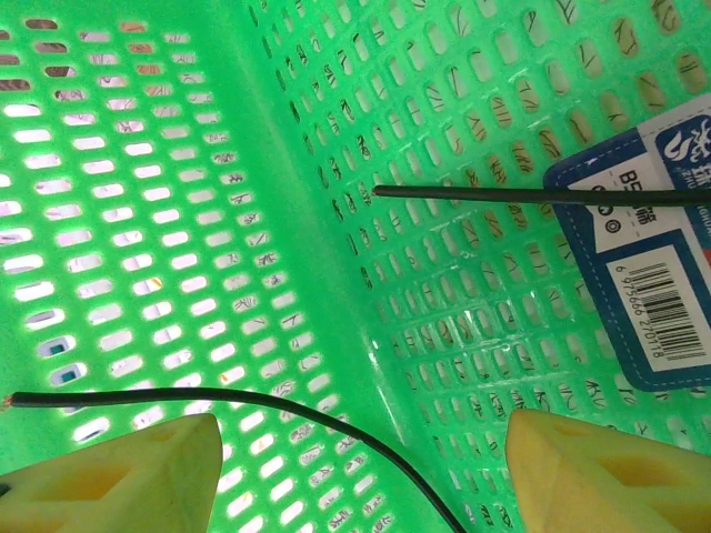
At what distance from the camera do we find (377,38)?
0.115m

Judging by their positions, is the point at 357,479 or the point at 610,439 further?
the point at 357,479

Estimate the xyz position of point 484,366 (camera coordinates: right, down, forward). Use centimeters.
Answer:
(3.5, 2.8, 12.1)

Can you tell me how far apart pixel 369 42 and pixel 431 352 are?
3.53 inches

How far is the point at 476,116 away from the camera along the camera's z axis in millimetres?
104

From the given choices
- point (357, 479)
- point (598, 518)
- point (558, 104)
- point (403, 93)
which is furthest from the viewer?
point (357, 479)

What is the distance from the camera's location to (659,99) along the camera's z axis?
0.082 metres

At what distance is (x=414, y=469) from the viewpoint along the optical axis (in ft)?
0.470

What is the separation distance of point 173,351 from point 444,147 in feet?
0.295

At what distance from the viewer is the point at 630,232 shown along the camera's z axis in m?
0.089

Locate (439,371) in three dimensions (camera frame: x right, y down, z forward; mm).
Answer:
(24, 32, 131)

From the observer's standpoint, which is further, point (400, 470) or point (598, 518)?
point (400, 470)

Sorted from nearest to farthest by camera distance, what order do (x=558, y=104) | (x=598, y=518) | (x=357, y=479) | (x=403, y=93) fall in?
(x=598, y=518)
(x=558, y=104)
(x=403, y=93)
(x=357, y=479)

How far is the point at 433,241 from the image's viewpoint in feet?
0.395

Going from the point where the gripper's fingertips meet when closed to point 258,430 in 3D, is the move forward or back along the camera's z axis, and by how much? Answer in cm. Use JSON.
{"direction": "forward", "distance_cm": 3.1}

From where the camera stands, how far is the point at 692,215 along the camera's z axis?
0.082 m

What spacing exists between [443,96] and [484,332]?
0.063m

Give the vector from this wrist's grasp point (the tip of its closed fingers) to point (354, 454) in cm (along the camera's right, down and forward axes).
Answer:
(-0.2, 2.5, 4.6)

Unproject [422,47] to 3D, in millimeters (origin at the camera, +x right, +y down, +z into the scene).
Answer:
(16, -55, 108)

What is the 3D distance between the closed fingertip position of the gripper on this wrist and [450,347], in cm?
4.4

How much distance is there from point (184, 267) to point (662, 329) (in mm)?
119

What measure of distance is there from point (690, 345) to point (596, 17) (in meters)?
0.069

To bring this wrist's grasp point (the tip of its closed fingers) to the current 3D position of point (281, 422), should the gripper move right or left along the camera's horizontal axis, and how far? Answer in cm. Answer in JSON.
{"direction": "left", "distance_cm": 2.4}

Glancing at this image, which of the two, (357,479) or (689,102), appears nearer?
(689,102)

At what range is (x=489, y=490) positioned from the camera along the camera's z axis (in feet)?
0.432

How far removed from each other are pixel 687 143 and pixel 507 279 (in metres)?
0.046

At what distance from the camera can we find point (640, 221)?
0.087 metres
